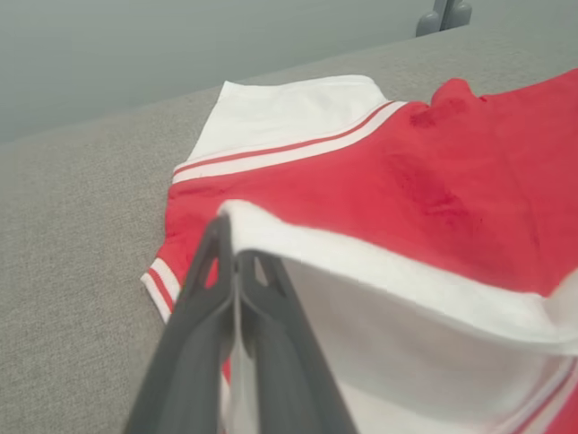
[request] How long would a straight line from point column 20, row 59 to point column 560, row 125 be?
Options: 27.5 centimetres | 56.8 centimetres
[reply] 56.8 centimetres
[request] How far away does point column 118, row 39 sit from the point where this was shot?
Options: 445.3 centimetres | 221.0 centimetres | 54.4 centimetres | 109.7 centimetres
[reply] 54.4 centimetres
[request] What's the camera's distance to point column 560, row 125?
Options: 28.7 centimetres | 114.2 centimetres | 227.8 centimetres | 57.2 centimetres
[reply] 28.7 centimetres
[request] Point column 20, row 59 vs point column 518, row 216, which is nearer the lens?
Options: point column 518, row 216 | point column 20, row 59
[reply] point column 518, row 216
